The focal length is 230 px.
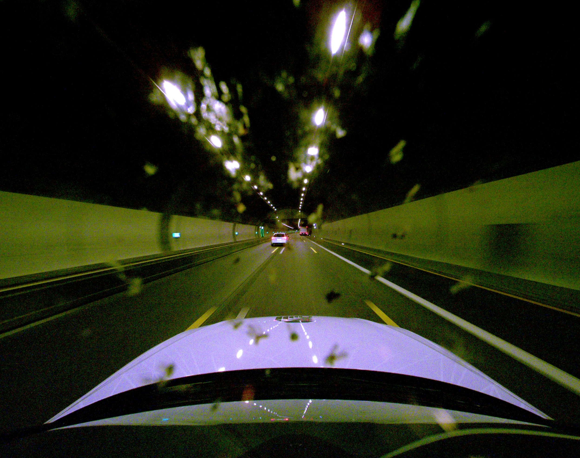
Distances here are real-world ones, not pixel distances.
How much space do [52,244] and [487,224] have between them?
16.9 metres

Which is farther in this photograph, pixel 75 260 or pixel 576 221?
pixel 75 260

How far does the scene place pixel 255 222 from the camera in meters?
55.0

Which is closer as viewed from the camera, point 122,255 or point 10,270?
point 10,270

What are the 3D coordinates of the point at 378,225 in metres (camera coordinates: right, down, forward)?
(7.12, -0.25, 18.23)

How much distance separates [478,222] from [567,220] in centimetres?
269

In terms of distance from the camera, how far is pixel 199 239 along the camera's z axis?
936 inches

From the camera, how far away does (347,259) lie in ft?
39.0

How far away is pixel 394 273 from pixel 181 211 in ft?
57.8

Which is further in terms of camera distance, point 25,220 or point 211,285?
point 25,220

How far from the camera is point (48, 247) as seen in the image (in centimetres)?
927

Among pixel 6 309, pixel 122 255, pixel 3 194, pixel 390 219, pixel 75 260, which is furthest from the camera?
pixel 390 219

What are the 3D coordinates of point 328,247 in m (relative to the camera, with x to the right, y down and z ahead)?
(3.76, 1.73, 21.87)

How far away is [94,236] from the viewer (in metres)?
11.5

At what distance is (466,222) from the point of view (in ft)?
28.8

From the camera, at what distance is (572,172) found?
5.36 meters

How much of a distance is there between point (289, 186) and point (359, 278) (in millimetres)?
27257

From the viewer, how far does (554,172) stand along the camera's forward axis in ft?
18.7

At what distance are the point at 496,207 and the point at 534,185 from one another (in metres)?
1.34

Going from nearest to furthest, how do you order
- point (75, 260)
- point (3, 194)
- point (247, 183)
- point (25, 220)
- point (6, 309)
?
1. point (6, 309)
2. point (3, 194)
3. point (25, 220)
4. point (75, 260)
5. point (247, 183)

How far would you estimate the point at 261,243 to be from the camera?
30383mm

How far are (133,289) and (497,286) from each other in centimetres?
945

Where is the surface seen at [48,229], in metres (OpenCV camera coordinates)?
(-9.91, 0.00, 9.31)
